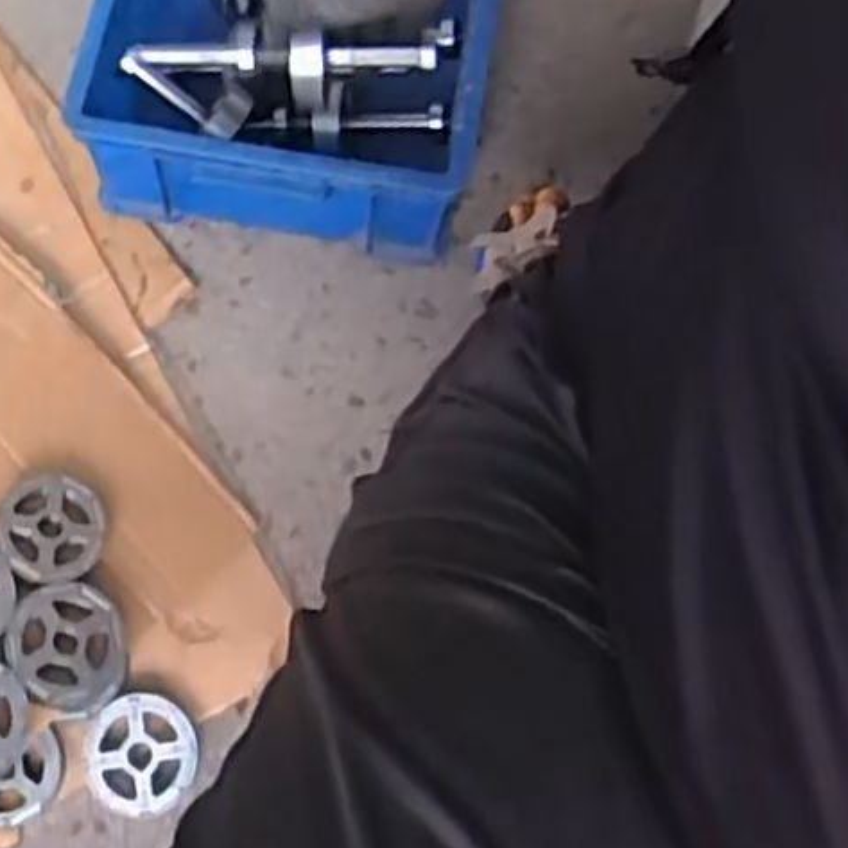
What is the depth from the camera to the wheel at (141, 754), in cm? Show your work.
Opposite edges: (141, 691), (141, 818)
Actual span across the view ≈ 8.8 cm
Span in pixels = 818 − 691 = 127 px
Focal length ≈ 1170 px
Depth = focal length × actual span / span in pixels = 1170 × 8.8 / 127 = 81.1 cm
